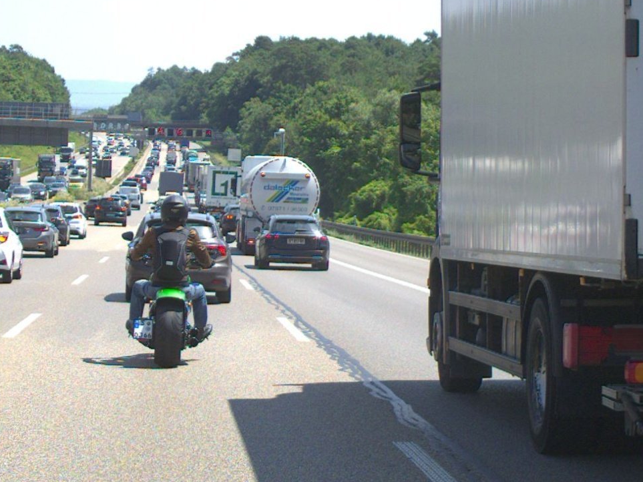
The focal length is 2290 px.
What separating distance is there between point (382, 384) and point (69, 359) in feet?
12.4

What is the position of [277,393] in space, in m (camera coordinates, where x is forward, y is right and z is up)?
(18.91, -0.37, -1.25)

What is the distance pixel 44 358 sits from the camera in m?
22.5

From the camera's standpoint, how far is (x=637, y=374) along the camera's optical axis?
13171 mm

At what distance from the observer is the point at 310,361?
23.0 meters

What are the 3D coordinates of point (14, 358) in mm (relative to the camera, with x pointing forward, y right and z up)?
(22296, -3006, -1139)

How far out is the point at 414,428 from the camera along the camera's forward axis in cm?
1606

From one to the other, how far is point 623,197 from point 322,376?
906 cm

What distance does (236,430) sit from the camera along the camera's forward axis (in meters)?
15.7

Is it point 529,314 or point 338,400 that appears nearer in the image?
point 529,314

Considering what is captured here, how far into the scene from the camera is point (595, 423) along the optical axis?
1348 centimetres

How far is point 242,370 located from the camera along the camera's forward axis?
2130 centimetres

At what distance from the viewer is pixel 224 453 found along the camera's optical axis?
1417 cm

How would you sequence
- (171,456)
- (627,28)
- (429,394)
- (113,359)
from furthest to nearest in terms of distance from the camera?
(113,359), (429,394), (171,456), (627,28)

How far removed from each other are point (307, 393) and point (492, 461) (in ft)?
17.1

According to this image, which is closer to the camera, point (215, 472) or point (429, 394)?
point (215, 472)

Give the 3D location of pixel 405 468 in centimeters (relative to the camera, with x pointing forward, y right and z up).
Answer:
(1362, 50, -134)

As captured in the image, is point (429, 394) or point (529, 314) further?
point (429, 394)

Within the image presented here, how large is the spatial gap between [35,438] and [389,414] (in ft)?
11.2

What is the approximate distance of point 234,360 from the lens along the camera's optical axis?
22.8 meters

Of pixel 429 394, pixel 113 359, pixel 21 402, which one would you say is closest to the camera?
pixel 21 402

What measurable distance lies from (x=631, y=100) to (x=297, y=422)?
529cm

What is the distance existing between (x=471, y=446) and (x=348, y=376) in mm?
5829
